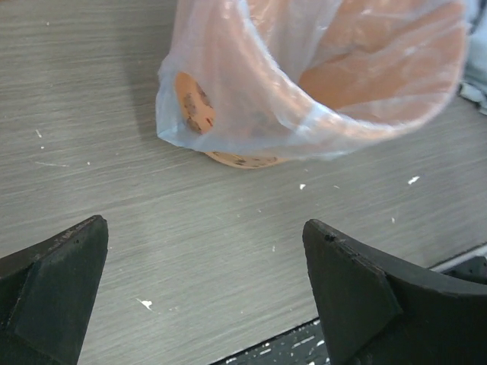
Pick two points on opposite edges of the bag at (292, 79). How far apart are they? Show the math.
Actual size ≈ 26.4 cm
Opposite edges: (160, 79), (459, 79)
Apparent size = 459 - 160 = 299 px
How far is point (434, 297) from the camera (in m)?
0.063
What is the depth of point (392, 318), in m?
0.077
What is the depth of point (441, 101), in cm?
26.7
